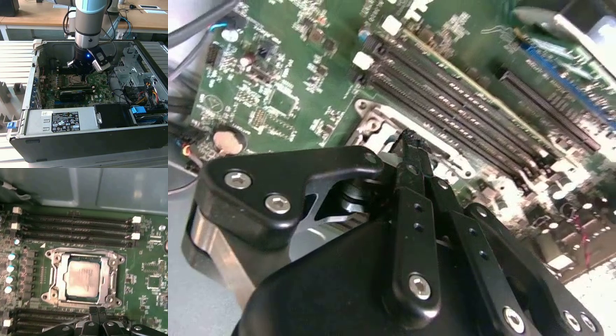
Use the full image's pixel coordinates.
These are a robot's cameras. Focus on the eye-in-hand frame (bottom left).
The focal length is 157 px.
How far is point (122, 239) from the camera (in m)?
0.202
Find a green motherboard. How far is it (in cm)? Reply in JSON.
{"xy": [155, 264], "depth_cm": 20.4}
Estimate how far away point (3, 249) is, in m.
0.203
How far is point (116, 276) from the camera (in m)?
0.198
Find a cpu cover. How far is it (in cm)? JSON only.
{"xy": [109, 276], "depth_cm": 19.6}
